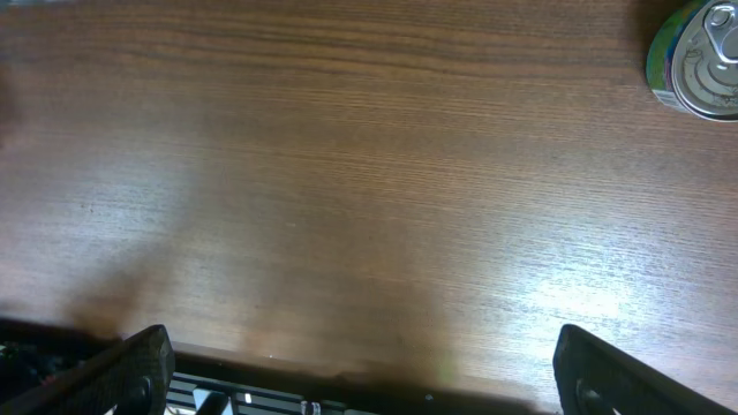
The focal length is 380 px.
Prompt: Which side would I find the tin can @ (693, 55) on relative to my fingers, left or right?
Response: Right

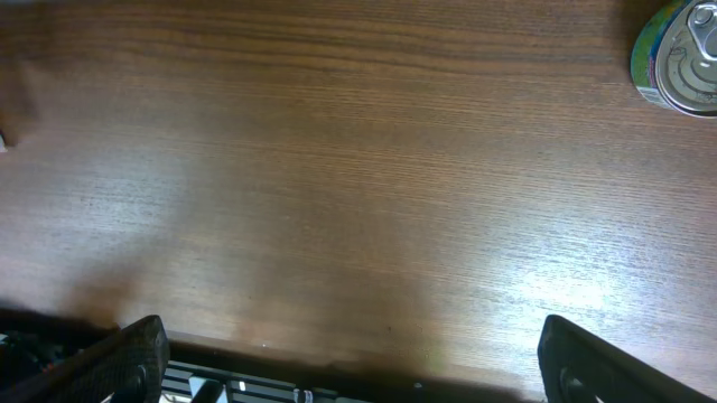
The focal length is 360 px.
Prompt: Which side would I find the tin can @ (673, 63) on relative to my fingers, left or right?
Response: Right

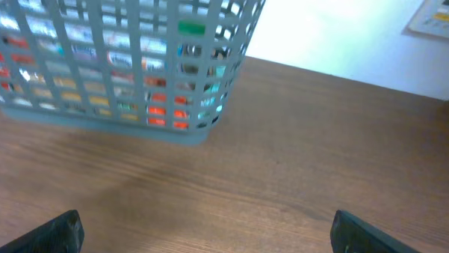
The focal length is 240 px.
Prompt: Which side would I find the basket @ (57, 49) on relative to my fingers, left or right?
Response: Left

